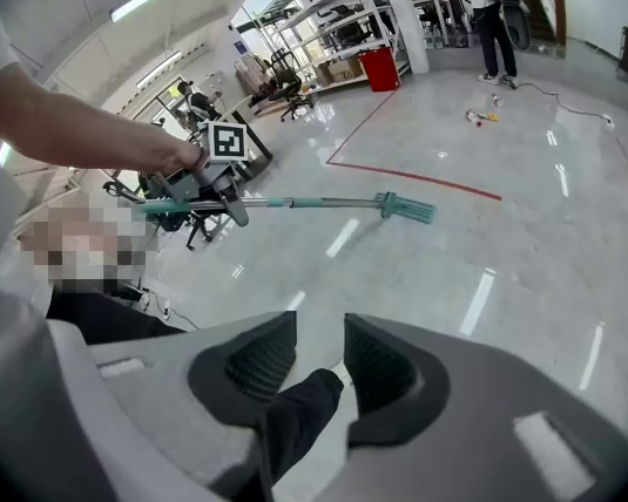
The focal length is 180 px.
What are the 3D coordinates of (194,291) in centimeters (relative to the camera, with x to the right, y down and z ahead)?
(-103.7, 37.1, 137.3)

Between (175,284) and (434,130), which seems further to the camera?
(175,284)

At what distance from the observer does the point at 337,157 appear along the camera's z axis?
1233mm

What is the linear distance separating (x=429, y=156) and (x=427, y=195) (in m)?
0.31

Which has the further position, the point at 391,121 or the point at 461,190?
the point at 391,121

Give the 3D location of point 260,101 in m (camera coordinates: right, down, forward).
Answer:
(-1.417, -3.774, 3.478)

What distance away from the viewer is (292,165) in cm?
148.6

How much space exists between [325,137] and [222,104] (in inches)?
150.02

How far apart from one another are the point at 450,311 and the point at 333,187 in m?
0.94

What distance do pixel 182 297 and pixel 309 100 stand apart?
296.2cm

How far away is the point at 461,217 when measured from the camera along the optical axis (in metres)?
0.64

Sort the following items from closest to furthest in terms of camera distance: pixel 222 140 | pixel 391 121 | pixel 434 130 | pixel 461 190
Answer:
pixel 222 140 < pixel 461 190 < pixel 434 130 < pixel 391 121

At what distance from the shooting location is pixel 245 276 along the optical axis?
1139mm

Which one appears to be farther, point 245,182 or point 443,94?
point 245,182

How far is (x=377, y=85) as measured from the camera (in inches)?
52.13

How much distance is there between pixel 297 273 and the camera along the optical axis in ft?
3.12

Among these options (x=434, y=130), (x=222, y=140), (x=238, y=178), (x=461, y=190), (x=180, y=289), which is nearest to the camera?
(x=222, y=140)

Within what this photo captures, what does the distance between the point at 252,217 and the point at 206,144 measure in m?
1.23

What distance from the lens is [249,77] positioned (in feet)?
10.43

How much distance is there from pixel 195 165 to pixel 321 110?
7.746 feet

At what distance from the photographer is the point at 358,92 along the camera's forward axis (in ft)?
5.58

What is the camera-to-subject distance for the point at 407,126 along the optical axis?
1037 millimetres

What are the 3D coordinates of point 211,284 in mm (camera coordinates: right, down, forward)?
(-801, 276, 1288)
